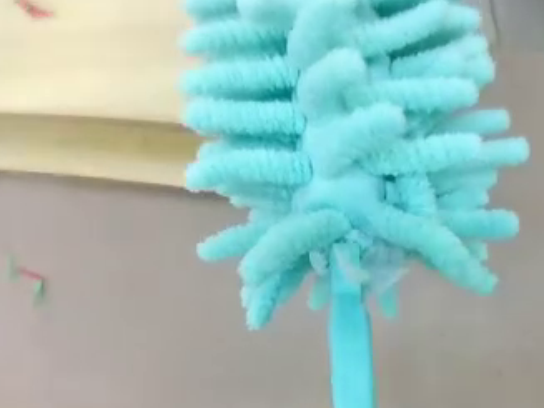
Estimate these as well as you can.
> Range to the spot at (428,157)? (Unit: centimeters) Round it. Don't use digits.
eleven centimetres
> Of the spot at (435,403) and the spot at (120,172), which is a longer way from the camera?
the spot at (435,403)
> Give me the range from the camera to the spot at (479,372). (Unit: centimeters) Round it. Don't use digits.
fifty-four centimetres
> How far is the spot at (140,345) from me, looking through this camera? (Unit: centimeters) Round it. Don't use digits.
fifty-eight centimetres
> Distance of the spot at (133,275) from the lens? (Unit: centimeters) Round it. Don't use digits.
fifty-nine centimetres
> Given 90 centimetres, is the spot at (125,212) nearer the camera than that? True or false?
true
> Straight-line distance, the spot at (140,345) to the spot at (435,403)? (Unit: centimeters) Round it. Don't use digits.
thirty centimetres
